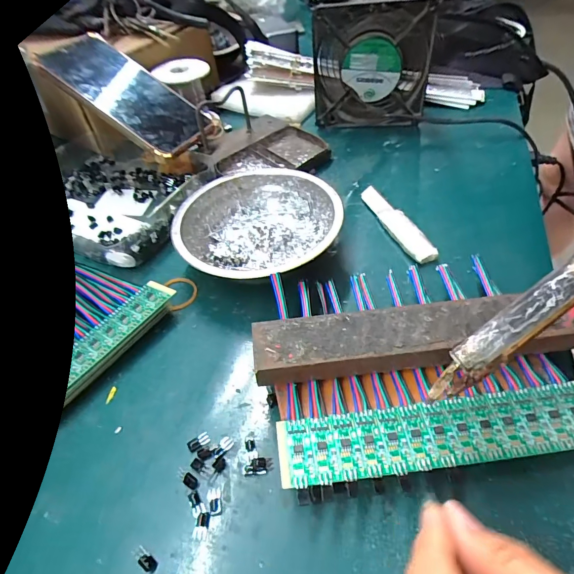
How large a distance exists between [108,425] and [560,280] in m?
0.24

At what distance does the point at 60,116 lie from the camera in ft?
1.52

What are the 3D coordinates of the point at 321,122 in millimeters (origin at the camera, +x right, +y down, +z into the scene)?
(42, -197, 460)

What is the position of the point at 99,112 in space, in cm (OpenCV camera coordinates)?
(-17.9, -16.6, 36.7)

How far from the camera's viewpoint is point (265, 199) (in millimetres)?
348

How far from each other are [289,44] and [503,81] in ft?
1.06

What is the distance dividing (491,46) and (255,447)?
0.56 metres

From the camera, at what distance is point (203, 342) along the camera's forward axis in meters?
0.27

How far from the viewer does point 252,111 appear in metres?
0.51

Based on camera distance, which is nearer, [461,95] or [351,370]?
[351,370]

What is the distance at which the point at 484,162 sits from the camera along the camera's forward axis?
37.8 centimetres

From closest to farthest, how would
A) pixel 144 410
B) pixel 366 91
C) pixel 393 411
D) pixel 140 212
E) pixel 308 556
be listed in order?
pixel 308 556 → pixel 393 411 → pixel 144 410 → pixel 140 212 → pixel 366 91

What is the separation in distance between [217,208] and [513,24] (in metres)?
0.47

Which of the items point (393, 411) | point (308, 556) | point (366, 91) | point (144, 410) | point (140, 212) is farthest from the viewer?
point (366, 91)

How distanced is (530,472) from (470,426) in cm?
3.9

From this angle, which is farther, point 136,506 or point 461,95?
point 461,95

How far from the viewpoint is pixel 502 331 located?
0.527ft

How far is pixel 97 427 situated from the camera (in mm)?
232

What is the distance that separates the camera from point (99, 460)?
0.22m

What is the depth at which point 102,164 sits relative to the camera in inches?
17.48

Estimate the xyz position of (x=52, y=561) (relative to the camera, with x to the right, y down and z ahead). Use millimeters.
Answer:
(-114, 134, 188)

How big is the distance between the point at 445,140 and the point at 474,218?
5.18 inches
